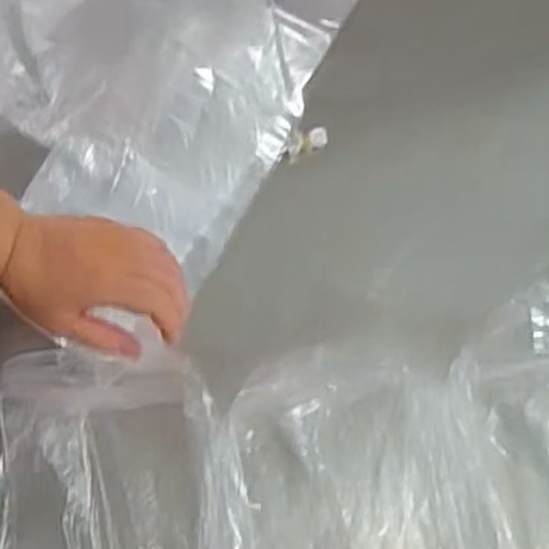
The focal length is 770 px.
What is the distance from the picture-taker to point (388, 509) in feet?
2.05

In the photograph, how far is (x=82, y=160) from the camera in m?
0.66

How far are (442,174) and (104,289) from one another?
38.4 centimetres

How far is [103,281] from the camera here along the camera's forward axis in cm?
50.2

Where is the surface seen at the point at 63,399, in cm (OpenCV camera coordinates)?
(-16.7, 9.9, 59.1)

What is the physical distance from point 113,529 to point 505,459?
0.33m

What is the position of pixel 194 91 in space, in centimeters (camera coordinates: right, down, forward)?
(-6.9, -15.3, 66.3)

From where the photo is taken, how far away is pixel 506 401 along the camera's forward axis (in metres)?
0.67

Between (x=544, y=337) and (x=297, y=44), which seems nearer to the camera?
(x=544, y=337)

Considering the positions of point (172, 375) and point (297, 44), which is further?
point (297, 44)

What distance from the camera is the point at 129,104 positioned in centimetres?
65.9

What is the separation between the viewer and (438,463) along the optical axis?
0.64 meters

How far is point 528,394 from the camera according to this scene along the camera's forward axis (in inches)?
26.29

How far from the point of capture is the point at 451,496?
633mm

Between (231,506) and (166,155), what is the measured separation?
0.996 feet

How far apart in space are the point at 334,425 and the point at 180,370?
15.4 cm

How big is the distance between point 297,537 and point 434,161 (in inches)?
14.71

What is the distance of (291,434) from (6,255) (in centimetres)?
27.4

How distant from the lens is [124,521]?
0.59 m

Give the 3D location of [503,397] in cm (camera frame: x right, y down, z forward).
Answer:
(18.9, 10.4, 66.6)
